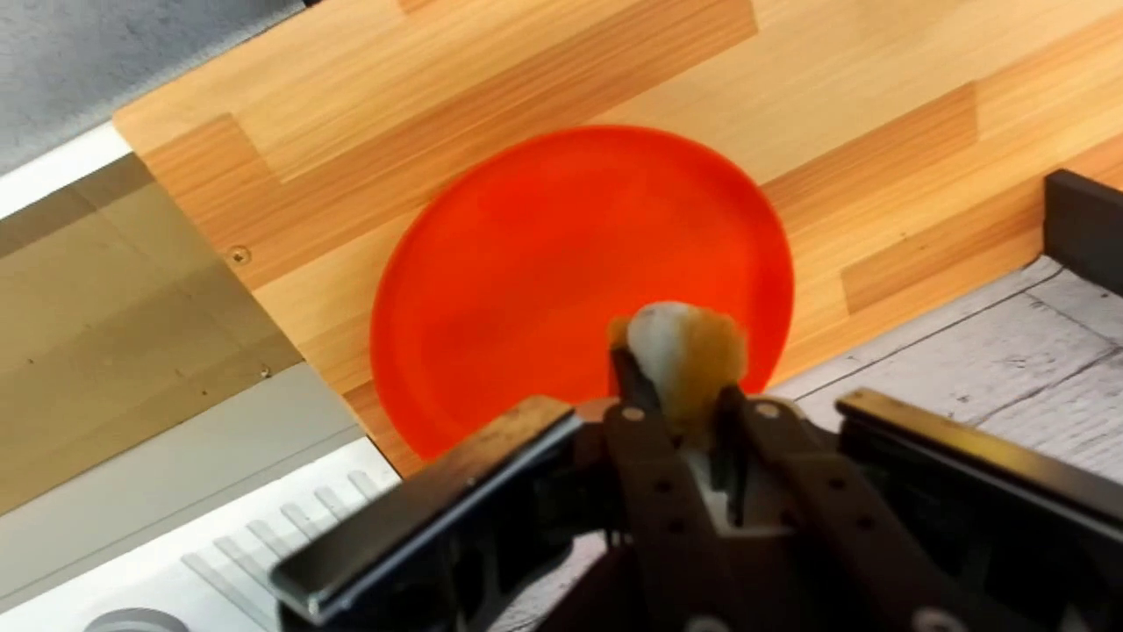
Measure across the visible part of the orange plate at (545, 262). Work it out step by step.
True size ≈ 16.9 cm
Edge pixels: (371, 321), (784, 234)
Apparent size = sqrt((784 - 371)^2 + (321 - 234)^2) = 422 px
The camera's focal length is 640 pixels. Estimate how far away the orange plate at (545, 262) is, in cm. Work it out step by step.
Distance from the camera = focal length * true size / apparent size = 640 * 16.9 / 422 = 25.6 cm
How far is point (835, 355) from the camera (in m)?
0.327
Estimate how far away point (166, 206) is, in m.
0.311
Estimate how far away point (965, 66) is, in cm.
26.6
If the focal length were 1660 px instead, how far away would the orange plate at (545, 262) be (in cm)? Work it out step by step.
Distance from the camera = focal length * true size / apparent size = 1660 * 16.9 / 422 = 66.5 cm
